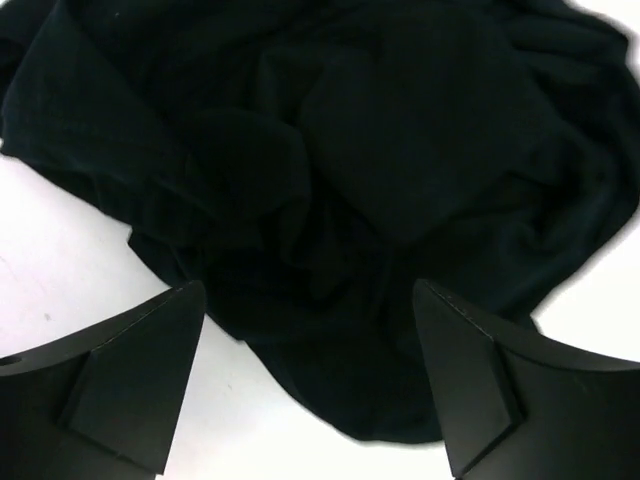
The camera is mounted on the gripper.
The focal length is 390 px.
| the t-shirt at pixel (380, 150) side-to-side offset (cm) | right 3.7 |
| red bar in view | no |
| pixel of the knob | not found |
